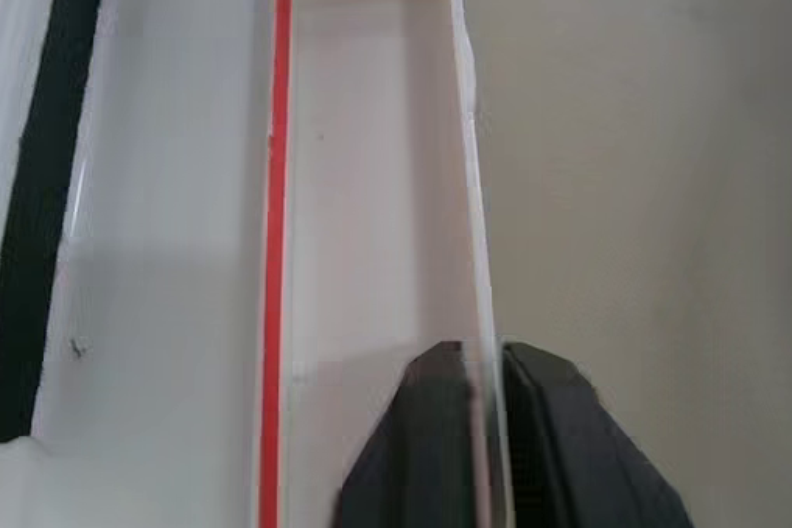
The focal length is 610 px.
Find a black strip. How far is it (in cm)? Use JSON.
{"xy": [77, 24], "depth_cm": 12.8}
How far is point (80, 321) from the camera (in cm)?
11.8
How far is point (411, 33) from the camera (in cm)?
14.6
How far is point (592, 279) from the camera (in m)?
0.125
